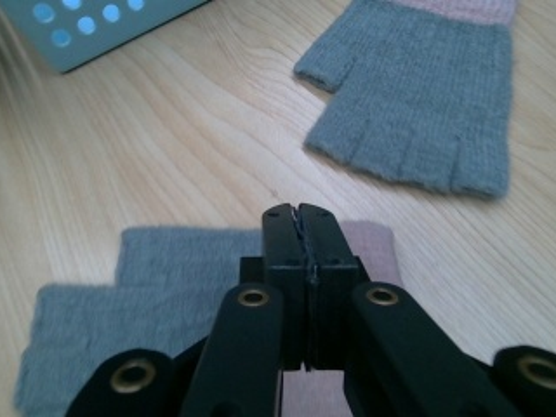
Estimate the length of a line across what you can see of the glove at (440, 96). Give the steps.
True size ≈ 8.5 cm
Endpoints: (335, 92), (510, 99)
Size in pixels = √((510 − 335)² + (99 − 92)²) = 175 px
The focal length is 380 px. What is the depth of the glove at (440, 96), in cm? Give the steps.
Depth = focal length × true size / size in pixels = 380 × 8.5 / 175 = 18.5 cm
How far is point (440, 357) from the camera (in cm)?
5.4
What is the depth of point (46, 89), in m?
0.216
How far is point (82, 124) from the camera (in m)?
0.204
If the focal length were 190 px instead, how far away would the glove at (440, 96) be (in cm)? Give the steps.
Depth = focal length × true size / size in pixels = 190 × 8.5 / 175 = 9.2 cm
